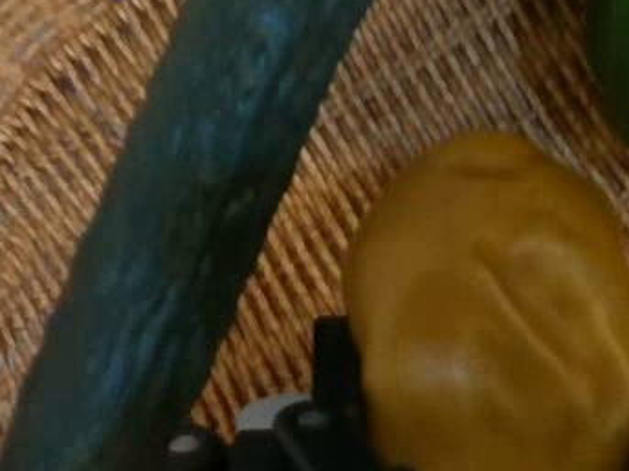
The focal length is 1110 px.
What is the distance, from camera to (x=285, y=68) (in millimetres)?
215

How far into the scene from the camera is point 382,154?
0.289 meters

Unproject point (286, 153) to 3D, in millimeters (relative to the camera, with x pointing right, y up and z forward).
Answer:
(-6, 17, 224)

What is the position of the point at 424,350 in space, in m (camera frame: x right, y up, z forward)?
(0.016, -0.016, 0.159)

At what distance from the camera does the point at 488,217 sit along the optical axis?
0.171 meters

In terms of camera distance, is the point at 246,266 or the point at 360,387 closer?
the point at 360,387

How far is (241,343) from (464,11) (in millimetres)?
104

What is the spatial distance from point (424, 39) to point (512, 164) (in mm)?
116

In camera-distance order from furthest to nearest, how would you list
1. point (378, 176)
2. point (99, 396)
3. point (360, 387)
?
point (378, 176) → point (99, 396) → point (360, 387)

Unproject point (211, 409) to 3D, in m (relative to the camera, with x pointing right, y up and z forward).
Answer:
(-0.027, -0.045, 0.289)

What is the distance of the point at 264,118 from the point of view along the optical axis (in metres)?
0.216

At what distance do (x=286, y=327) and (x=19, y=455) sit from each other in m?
0.087

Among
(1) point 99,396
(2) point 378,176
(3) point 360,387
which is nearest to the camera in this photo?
(3) point 360,387

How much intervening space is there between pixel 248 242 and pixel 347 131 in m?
0.077

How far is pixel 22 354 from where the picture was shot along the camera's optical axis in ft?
1.000

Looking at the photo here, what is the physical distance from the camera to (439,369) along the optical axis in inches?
6.20

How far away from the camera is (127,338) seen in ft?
0.707

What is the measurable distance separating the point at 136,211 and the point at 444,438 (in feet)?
0.288

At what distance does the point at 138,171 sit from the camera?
21.9cm

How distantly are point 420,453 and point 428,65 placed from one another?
15.3 cm

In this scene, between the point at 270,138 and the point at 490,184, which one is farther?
the point at 270,138

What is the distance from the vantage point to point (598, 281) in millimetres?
162
